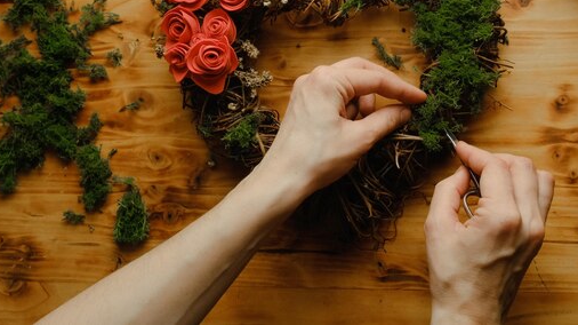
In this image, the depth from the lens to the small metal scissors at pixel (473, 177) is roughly 27.7 inches.
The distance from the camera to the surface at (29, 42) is 33.4 inches.
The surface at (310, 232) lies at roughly 31.2 inches from the camera.
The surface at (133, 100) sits 32.8 inches from the camera.
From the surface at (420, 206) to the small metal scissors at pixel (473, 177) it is 3.5 inches.
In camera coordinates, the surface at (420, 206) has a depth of 30.7 inches.
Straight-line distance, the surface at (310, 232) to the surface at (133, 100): 8.3 inches.
